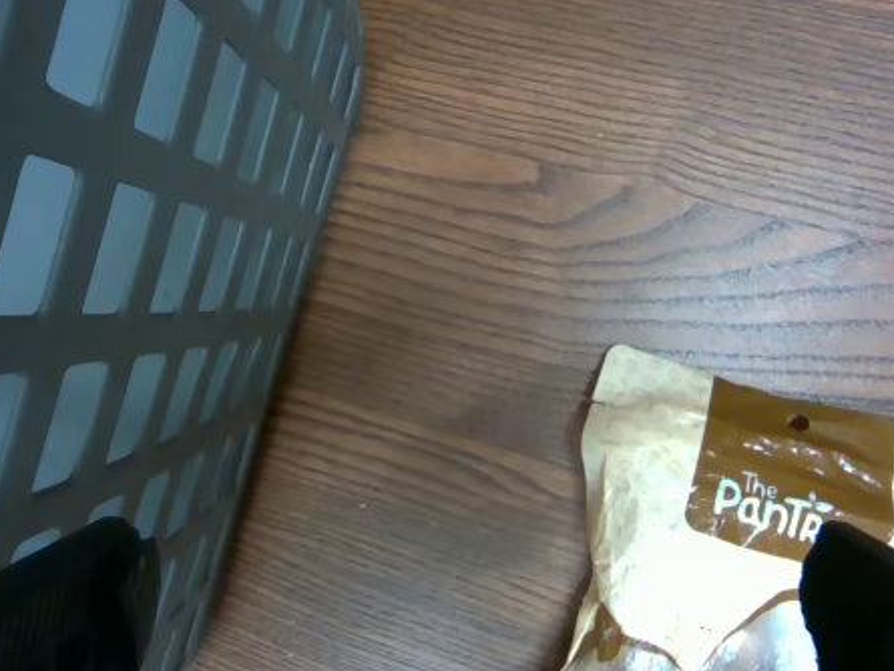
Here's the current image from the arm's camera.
lateral and vertical fingertip move to the grey basket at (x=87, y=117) (inches): left by 2.5; up by 2.2
the grey basket distance along gripper axis (inches): 1.8
the tan snack bag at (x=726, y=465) side-to-side offset from the fingertips (inches): right by 3.9
